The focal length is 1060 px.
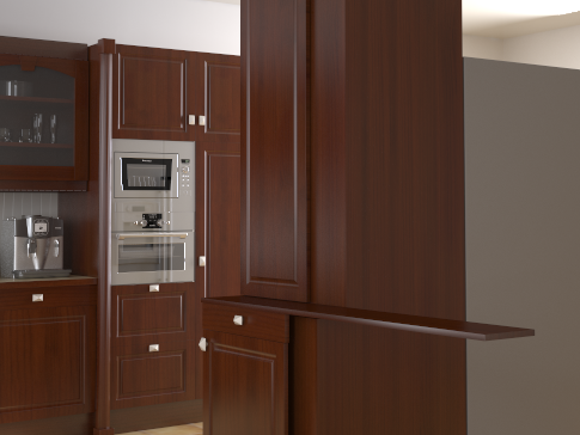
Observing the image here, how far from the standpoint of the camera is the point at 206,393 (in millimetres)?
4302

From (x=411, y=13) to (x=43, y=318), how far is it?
8.36 feet

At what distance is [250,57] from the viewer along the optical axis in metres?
4.35

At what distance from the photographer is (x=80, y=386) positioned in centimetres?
552

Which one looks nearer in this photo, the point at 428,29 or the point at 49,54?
the point at 428,29

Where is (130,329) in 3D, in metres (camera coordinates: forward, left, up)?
(5.65, 0.82, -0.58)

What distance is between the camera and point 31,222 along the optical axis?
5.59 metres

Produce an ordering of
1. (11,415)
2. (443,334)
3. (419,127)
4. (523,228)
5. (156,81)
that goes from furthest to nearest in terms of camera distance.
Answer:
(156,81), (11,415), (523,228), (419,127), (443,334)

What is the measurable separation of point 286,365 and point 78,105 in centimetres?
238

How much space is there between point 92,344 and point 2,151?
107 cm

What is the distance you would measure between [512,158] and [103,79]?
2280mm

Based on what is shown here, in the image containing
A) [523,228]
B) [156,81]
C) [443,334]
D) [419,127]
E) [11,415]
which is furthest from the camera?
[156,81]

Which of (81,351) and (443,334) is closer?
(443,334)

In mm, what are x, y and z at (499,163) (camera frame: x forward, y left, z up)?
(4208, -844, 219)

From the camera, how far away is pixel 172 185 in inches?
228

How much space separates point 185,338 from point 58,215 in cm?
101

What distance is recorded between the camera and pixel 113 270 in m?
5.60

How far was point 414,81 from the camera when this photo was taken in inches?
156

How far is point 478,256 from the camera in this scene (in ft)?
13.6

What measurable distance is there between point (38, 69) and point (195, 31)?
126 cm

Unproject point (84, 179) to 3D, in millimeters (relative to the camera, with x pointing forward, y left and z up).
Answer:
(5631, 1063, 201)

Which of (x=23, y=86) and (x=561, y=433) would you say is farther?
(x=23, y=86)

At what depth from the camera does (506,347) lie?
423cm
